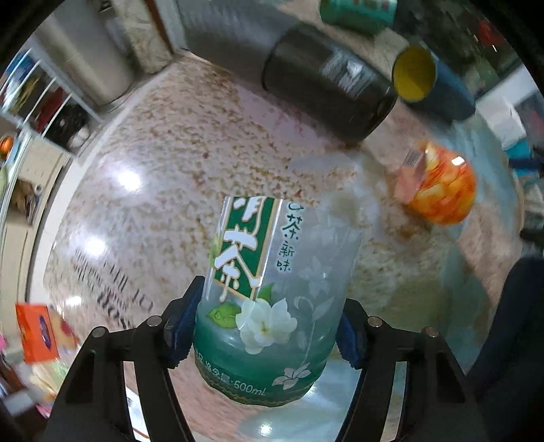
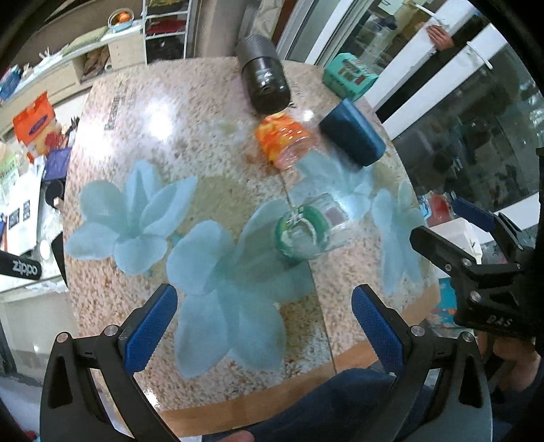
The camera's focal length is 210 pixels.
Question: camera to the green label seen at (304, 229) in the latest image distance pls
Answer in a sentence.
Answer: The camera is 0.214m from the green label seen at (304, 229) in the latest image.

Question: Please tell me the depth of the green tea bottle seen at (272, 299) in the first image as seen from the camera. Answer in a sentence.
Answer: That's 0.066m.

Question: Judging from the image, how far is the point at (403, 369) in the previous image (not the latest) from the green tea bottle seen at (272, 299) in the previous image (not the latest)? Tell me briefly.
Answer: roughly 0.143m

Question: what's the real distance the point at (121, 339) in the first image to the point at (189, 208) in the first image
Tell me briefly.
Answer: Looks like 0.090m.

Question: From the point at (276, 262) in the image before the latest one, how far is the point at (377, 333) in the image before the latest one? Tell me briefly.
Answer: Approximately 0.048m.

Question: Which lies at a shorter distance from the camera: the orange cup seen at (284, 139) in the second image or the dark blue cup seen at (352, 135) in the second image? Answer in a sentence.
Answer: The orange cup is nearer the lens.

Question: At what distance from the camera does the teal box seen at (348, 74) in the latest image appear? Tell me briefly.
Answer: Roughly 0.339m.

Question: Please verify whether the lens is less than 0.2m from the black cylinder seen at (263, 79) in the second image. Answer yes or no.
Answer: No

